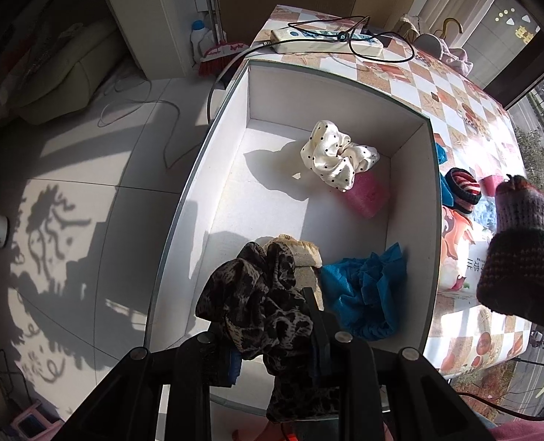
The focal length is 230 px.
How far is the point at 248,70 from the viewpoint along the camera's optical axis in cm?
19.7

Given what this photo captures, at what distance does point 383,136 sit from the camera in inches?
9.65

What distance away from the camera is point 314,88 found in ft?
0.69

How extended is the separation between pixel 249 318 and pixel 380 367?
53 millimetres

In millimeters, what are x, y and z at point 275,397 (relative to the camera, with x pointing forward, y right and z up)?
(83, 2, -84)

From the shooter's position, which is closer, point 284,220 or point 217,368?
point 217,368

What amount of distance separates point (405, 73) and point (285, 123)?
328 mm

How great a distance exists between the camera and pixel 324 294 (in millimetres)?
206

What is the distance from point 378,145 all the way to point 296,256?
189mm

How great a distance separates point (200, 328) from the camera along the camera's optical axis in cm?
21.1

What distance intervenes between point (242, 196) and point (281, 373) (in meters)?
0.20

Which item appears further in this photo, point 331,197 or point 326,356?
point 331,197

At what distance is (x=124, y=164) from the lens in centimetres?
86.7

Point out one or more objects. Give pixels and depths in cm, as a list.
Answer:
- leopard scrunchie (257, 303): 8.3 cm
- tan cloth (301, 259): 19.7 cm
- box (412, 193): 20.9 cm
- pink sponge (364, 198): 23.8 cm

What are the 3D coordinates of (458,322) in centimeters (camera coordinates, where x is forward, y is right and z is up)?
(22.5, 28.0, -14.4)

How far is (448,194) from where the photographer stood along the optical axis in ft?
0.72

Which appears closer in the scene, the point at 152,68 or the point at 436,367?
the point at 436,367

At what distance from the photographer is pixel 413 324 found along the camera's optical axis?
148 millimetres
